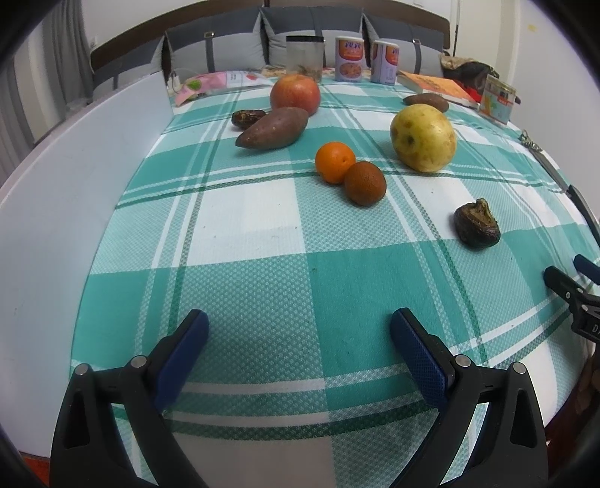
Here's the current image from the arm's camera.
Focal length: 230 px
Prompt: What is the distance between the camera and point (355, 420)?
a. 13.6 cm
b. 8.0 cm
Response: b

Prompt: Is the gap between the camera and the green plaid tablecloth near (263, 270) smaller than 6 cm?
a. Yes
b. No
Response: b

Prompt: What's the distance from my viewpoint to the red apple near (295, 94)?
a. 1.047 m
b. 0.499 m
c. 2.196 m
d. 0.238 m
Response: d

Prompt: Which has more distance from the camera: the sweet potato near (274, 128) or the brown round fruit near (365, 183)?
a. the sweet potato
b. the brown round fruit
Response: a

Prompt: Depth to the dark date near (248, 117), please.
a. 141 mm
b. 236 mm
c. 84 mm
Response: b

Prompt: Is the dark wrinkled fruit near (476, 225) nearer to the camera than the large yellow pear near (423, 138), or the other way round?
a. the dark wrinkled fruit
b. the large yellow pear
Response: a

